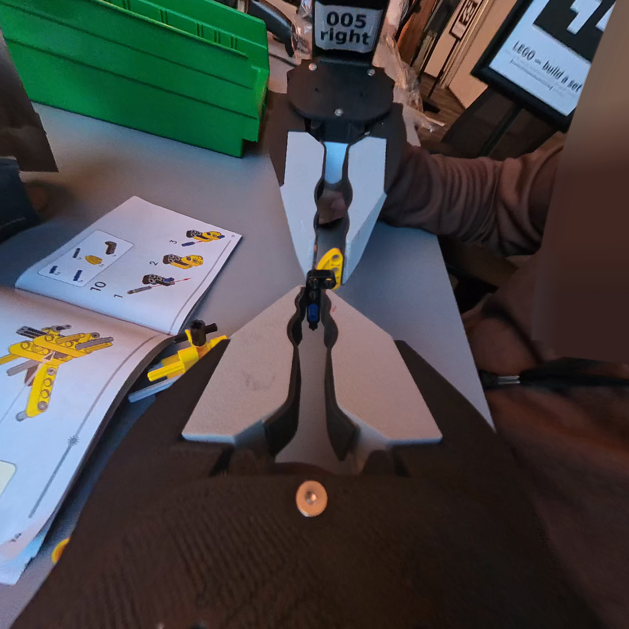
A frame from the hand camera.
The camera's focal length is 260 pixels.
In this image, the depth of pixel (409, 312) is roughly 25.7 centimetres.
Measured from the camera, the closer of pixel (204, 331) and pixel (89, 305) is pixel (204, 331).
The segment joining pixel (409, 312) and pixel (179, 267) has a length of 20.7 centimetres.
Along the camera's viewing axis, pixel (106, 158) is 26.2 centimetres out.
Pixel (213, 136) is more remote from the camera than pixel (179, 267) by 10.4 centimetres.
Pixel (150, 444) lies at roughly 6.3 centimetres from the camera.
